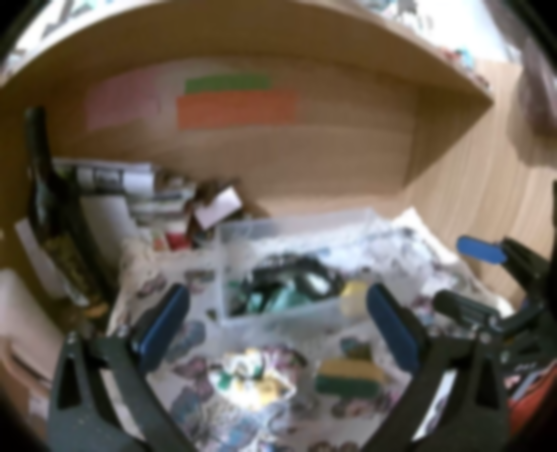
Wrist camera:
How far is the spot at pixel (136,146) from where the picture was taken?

~29.1cm.

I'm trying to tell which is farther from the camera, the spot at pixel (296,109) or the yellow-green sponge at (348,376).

The spot at pixel (296,109).

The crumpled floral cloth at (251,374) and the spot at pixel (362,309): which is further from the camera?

The spot at pixel (362,309).

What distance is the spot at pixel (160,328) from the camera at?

~7.1cm.

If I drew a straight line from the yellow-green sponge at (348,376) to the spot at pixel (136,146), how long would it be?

~43.3cm.

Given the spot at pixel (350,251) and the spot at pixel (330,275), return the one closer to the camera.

The spot at pixel (330,275).

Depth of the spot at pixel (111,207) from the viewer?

~20.8cm.

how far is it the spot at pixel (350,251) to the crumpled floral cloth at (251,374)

~27.1cm.

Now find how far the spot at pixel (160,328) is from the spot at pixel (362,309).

~21.8cm.

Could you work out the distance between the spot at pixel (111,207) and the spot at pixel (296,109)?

~33.2cm.

